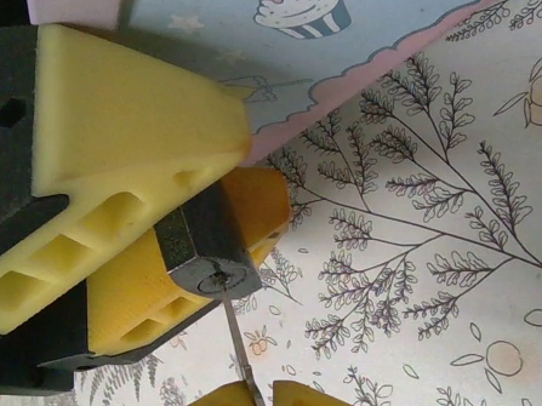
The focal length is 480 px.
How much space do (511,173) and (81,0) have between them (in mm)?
110

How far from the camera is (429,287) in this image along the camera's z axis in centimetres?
13.9

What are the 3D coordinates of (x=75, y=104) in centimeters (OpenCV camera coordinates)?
(-3.2, -1.6, 7.7)

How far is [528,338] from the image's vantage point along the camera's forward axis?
0.387 ft

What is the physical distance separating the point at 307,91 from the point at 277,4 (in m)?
0.032

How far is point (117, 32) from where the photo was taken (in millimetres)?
92

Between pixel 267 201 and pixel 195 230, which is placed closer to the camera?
pixel 195 230

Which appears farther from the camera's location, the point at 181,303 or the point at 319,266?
the point at 319,266

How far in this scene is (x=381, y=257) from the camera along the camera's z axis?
6.02 inches

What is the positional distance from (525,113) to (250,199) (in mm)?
76

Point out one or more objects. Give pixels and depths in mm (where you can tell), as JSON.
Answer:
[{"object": "key", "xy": [240, 344]}, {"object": "small dark padlock", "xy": [210, 256], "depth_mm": 95}]

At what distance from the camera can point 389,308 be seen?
14.8cm

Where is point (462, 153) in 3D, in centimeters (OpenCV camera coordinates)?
(5.5, -1.4, 13.8)

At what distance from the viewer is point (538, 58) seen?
12.6 centimetres

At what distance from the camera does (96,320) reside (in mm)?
116

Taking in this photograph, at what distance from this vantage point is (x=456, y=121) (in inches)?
5.54

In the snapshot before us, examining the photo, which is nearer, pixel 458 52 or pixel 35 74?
pixel 35 74

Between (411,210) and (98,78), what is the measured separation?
0.101 m
